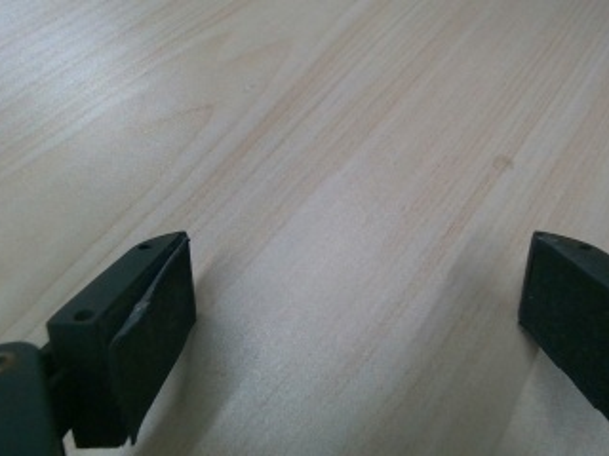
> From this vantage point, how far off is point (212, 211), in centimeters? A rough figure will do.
Roughly 12 cm
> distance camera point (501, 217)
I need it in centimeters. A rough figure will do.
Roughly 12 cm
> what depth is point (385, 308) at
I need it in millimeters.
Roughly 105 mm
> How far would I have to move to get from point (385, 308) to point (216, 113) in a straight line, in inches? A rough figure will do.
Roughly 3 in
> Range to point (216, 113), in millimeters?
Roughly 137 mm
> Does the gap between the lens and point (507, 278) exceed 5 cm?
Yes
